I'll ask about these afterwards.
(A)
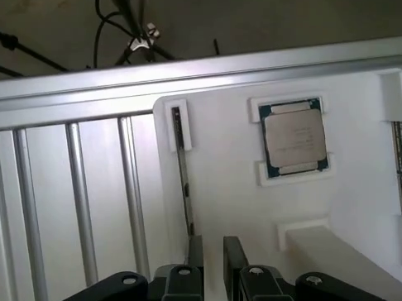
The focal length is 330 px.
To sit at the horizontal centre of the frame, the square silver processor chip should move left.
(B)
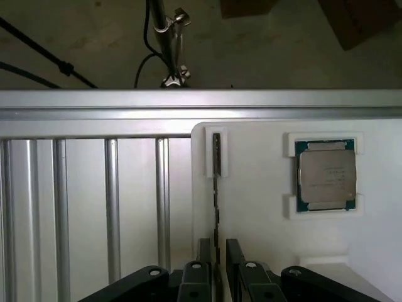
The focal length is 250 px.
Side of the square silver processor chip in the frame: right.
